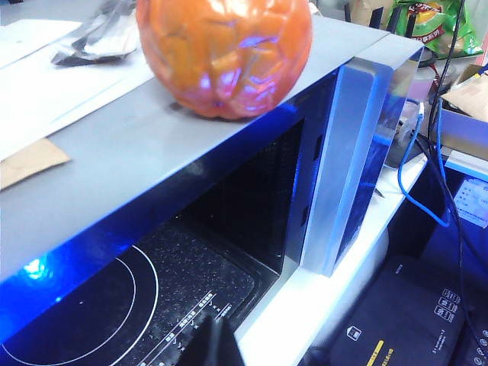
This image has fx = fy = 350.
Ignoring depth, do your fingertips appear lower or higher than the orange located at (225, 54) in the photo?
lower
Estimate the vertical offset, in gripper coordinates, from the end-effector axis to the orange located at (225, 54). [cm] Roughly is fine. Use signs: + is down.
-6
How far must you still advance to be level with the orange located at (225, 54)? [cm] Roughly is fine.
7
